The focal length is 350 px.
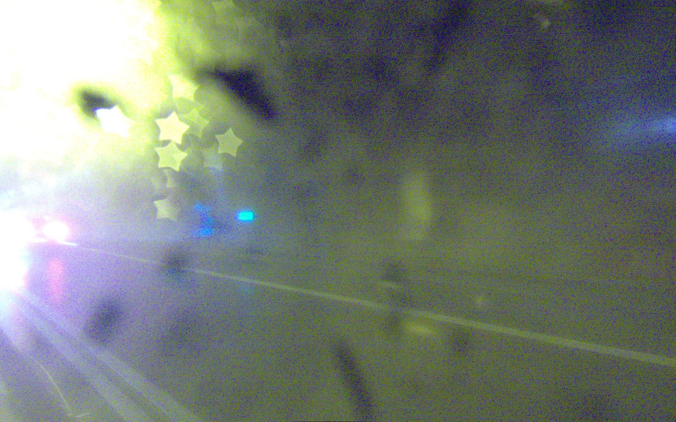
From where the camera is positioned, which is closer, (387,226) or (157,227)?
(387,226)

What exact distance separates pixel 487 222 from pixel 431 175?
1858 mm

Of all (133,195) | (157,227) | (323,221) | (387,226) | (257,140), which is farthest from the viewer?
(133,195)

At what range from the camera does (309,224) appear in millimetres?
12499

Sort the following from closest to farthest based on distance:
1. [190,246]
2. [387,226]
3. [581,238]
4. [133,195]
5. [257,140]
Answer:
[581,238] < [387,226] < [257,140] < [190,246] < [133,195]

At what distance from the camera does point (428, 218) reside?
9.52 meters

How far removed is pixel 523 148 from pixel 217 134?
11.6 meters

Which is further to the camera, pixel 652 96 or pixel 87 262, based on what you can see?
pixel 87 262

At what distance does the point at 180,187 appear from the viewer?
1904 cm

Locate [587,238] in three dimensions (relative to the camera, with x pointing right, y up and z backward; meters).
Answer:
(5.17, -0.57, -7.12)

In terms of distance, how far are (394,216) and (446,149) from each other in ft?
7.68

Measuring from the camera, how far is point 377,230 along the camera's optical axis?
34.7 feet

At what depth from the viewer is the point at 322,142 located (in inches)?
462

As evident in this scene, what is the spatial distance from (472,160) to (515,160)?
3.32 ft

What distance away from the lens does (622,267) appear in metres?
6.71

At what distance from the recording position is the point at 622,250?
6.75 m

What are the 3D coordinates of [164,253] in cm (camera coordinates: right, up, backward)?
(-660, -168, -1381)

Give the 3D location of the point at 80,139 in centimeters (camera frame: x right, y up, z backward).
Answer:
(-1158, 313, -1614)

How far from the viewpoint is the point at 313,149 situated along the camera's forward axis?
39.7 feet

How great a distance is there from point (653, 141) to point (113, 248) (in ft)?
62.5

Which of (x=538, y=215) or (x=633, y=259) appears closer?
(x=633, y=259)

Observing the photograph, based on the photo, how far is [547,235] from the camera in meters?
7.64

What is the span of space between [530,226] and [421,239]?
8.60 feet
